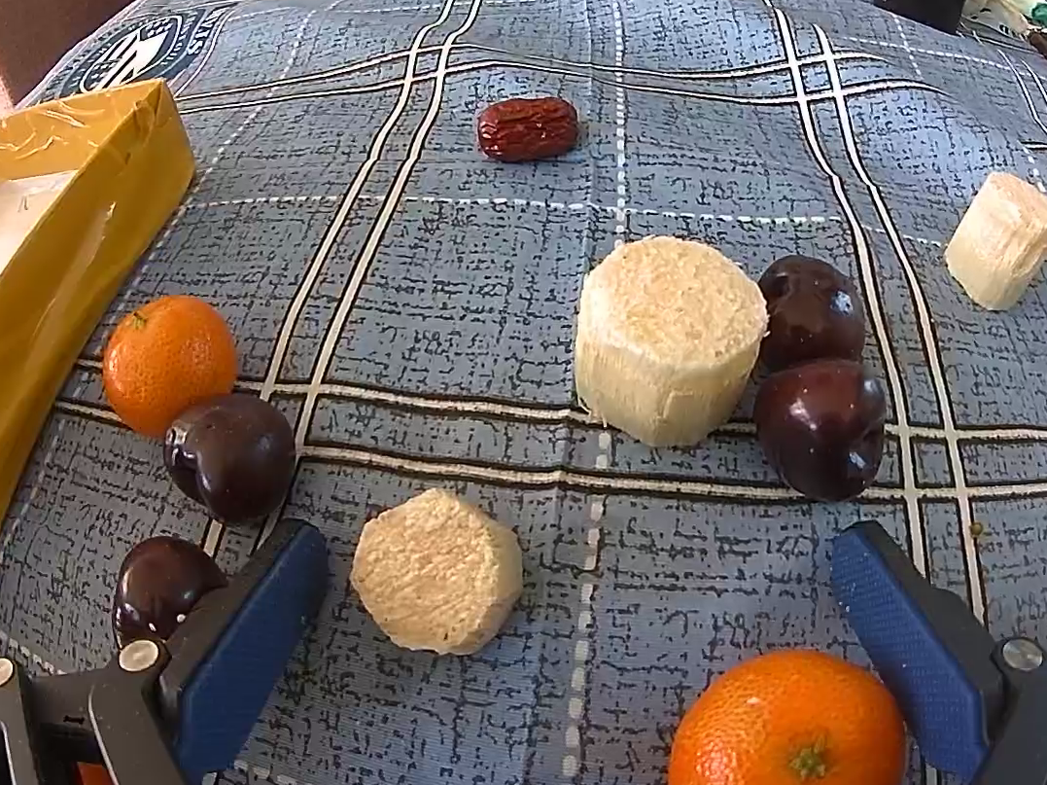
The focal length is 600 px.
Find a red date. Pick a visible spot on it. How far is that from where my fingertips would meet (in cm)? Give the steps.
Where the fingertips would meet: at (581, 507), depth ≈ 13.1 cm
Red date: at (511, 127), depth ≈ 17.1 cm
Forward = object depth - fingertip depth = 17.1 - 13.1 = 4.0 cm
Right of the fingertips ≈ -2.1 cm
Down from the fingertips ≈ -10.2 cm
Straight-line distance = √(forward² + right² + down²) = √(4.0² + (-2.1)² + (-10.2)²) = 11.2 cm
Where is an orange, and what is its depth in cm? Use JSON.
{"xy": [786, 756], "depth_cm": 6.6}
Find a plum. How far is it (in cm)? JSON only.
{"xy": [230, 457], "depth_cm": 10.2}
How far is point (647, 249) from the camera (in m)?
0.120
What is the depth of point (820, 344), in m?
0.123
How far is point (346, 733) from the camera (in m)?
0.089
